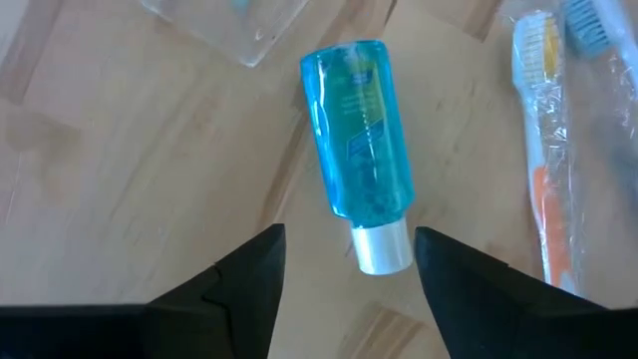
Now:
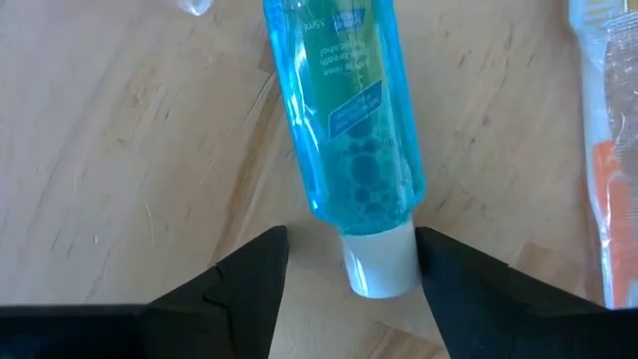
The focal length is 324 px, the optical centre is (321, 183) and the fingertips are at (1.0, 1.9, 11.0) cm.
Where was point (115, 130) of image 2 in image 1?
[182, 146]
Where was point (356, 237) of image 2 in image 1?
[364, 229]
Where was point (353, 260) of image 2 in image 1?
[361, 246]
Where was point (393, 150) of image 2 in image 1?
[391, 167]
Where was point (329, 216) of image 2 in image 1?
[346, 214]
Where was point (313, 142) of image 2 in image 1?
[335, 160]
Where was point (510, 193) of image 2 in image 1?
[475, 204]
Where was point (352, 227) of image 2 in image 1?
[362, 222]
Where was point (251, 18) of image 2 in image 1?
[288, 70]
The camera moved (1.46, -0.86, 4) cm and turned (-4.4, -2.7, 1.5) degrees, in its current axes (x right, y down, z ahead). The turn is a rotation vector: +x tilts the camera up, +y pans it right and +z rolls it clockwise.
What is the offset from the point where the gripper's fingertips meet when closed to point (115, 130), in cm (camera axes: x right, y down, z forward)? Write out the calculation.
Same point in image 1: (182, 146)
Lens distortion: small
With the camera's turn undone = (182, 146) rotated by (4.4, 2.7, -1.5) degrees = (197, 125)
Disparity in x = 197 - 115 = 82 px
Pixels from centre = 197 - 321 = -124 px
Depth = (focal length · move right - pixels from centre · move ahead) / disparity = (324 · 1.46 - (-124) · 4) / 82 = (473.04 - (-496)) / 82 = 969.04 / 82 = 11.8 cm
Right of the camera = (x - centre x) · depth / focal length = (115 - 321) · 11.8 / 324 = -7.5 cm
Down from the camera = (y - centre y) · depth / focal length = (130 - 183) · 11.8 / 324 = -1.9 cm
Offset = (right, down, depth) - fingertips = (-7.5, -1.9, 11.8) - (1.0, 1.9, 11.0) = (-8.5, -3.8, 0.8) cm
Would the fingertips close on that exact spot? no
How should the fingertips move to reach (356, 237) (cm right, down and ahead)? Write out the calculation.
Same point in image 1: (364, 229)
Lens distortion: small
With the camera's turn undone = (364, 229) rotated by (4.4, 2.7, -1.5) degrees = (380, 203)
Disparity in y = 203 - 237 = -34 px
Pixels from centre = 203 - 183 = 20 px
Depth = (focal length · move down - pixels from centre · move ahead) / disparity = (324 · (-0.86) - 20 · 4) / (-34) = (-278.64 - 80) / (-34) = -358.64 / (-34) = 10.5 cm
Right of the camera = (x - centre x) · depth / focal length = (356 - 321) · 10.5 / 324 = 1.1 cm
Down from the camera = (y - centre y) · depth / focal length = (237 - 183) · 10.5 / 324 = 1.8 cm
Offset = (right, down, depth) - fingertips = (1.1, 1.8, 10.5) - (1.0, 1.9, 11.0) = (0.1, -0.1, -0.5) cm
Would the fingertips close on that exact spot? yes
